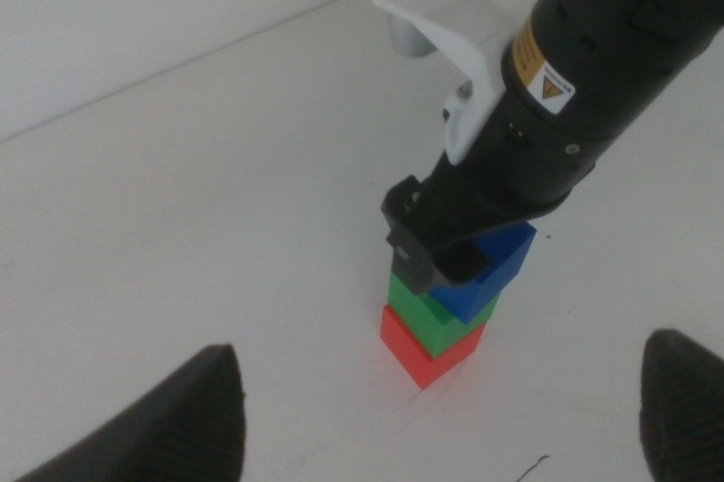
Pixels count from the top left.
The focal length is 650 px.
tool tip to the green cube, distance please
A. 10.8 in B. 5.0 in
Answer:
A
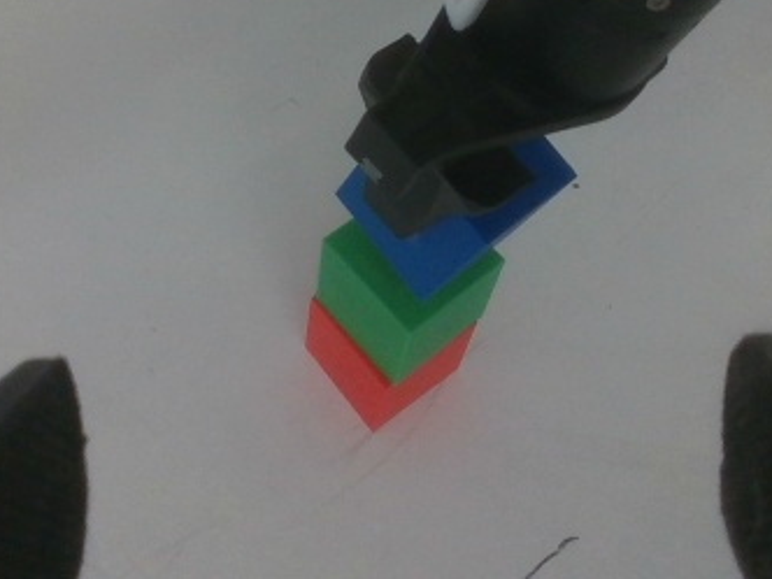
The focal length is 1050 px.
tool tip to the green cube, distance please
A. 6.4 in B. 4.0 in C. 10.4 in
Answer:
C
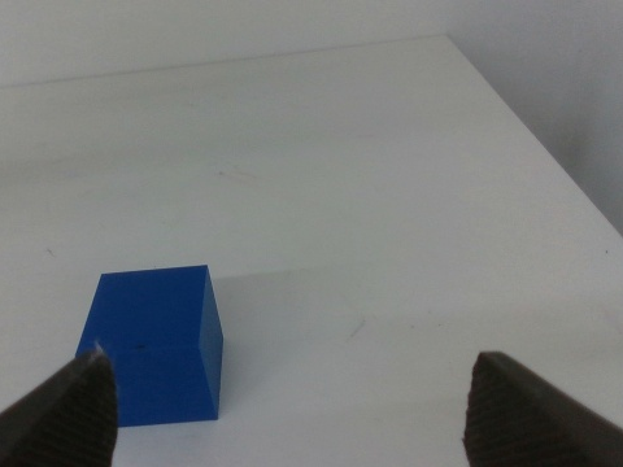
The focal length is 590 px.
tool tip to the blue cube, distance please
A. 5.6 in B. 8.8 in
Answer:
A
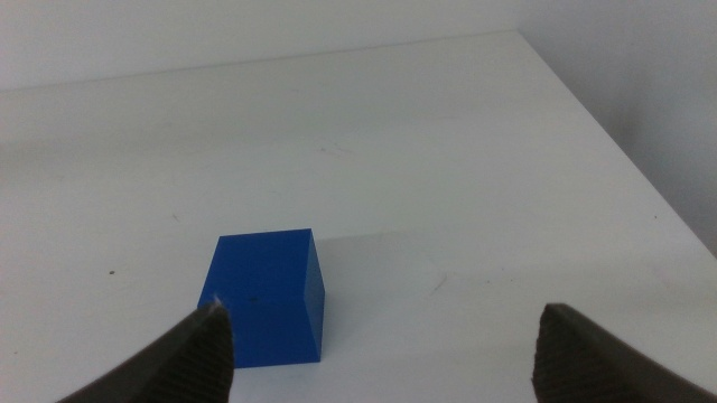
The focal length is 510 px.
tool tip to the blue cube, distance please
A. 5.6 in B. 2.9 in
Answer:
A
